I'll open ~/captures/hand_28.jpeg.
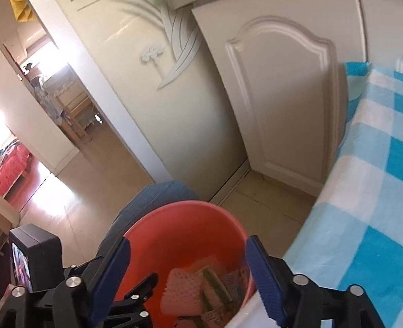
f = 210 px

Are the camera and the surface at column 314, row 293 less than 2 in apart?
No
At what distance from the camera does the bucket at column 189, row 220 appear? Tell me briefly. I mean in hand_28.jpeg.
12.1 in, roughly.
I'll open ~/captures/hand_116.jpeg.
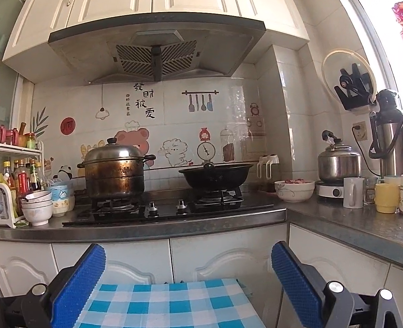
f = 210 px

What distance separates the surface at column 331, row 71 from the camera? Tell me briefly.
I'd estimate 32.9 in.
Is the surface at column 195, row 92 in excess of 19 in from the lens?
Yes
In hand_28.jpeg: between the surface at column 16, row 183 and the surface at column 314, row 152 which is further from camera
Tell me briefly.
The surface at column 16, row 183 is more distant.
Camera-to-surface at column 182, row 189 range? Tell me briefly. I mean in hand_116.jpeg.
Close to 44.4 in.
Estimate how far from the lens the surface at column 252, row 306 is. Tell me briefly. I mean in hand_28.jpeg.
Roughly 4.2 in from the viewpoint.
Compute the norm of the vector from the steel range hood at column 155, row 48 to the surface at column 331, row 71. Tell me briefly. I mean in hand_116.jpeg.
I get 33.7 in.
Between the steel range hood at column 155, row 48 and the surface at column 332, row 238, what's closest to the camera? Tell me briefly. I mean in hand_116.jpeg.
The surface at column 332, row 238.
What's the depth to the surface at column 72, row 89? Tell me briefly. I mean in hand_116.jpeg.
Close to 40.5 in.
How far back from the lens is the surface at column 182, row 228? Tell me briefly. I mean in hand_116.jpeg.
The depth is 22.6 in.
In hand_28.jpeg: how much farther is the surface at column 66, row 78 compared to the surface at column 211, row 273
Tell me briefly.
Depth difference is 53.1 in.
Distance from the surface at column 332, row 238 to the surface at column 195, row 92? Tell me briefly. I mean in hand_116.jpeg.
About 39.9 in, straight-line.
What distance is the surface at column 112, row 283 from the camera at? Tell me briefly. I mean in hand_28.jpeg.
Approximately 3.0 in.
